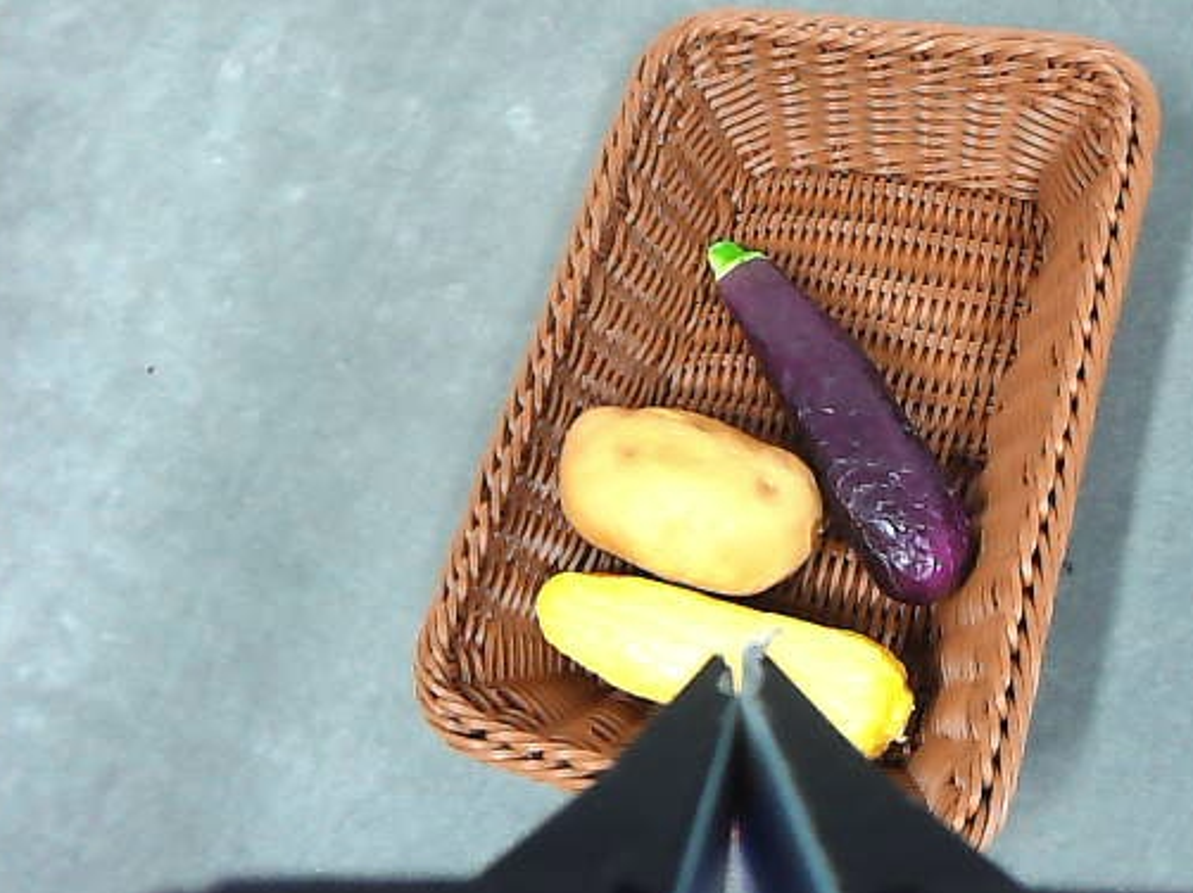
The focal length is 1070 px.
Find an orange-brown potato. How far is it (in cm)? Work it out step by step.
Position in the image: (687, 497)
Edge pixels: (560, 466), (820, 531)
Size in pixels = √((820 − 560)² + (531 − 466)²) = 268 px
Physical size ≈ 9.1 cm
Distance from the camera = focal length × physical size / size in pixels = 1070 × 9.1 / 268 = 36.3 cm
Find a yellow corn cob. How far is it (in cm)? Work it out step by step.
Position in the image: (664, 632)
Edge pixels: (535, 611), (913, 706)
Size in pixels = √((913 − 535)² + (706 − 611)²) = 390 px
Physical size ≈ 13.2 cm
Distance from the camera = focal length × physical size / size in pixels = 1070 × 13.2 / 390 = 36.2 cm
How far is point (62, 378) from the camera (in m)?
0.492
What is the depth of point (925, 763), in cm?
33.9
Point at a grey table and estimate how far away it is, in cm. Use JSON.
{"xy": [236, 262], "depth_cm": 49.6}
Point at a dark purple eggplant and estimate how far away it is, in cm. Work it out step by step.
Position in the image: (849, 433)
Edge pixels: (798, 438), (884, 388)
Size in pixels = √((884 − 798)² + (438 − 388)²) = 99 px
Physical size ≈ 3.4 cm
Distance from the camera = focal length × physical size / size in pixels = 1070 × 3.4 / 99 = 36.7 cm
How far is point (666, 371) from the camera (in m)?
0.426
